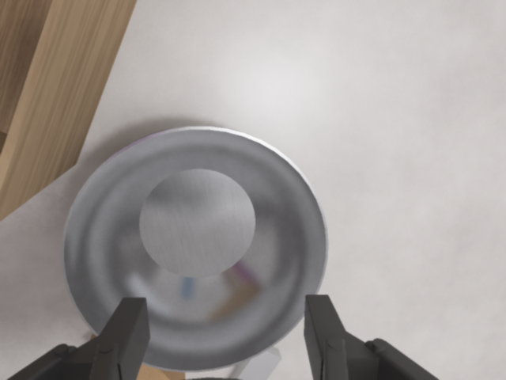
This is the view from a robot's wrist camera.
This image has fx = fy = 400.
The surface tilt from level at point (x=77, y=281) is 83°.
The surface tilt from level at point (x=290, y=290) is 70°.
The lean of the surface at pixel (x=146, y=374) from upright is 90°.
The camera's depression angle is 72°.
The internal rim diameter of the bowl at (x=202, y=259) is 5.5 in.
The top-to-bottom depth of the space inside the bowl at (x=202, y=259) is 2.1 in.
